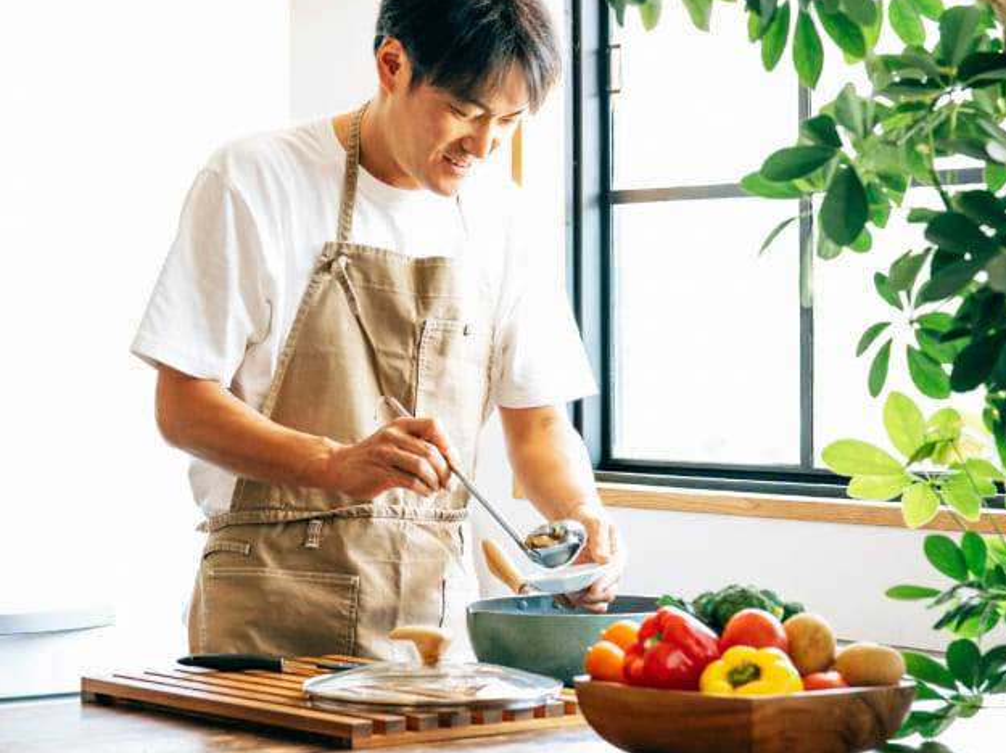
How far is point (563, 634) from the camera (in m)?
2.34
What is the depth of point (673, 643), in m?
1.86
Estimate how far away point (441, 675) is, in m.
2.20
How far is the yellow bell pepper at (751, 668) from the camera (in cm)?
183.3
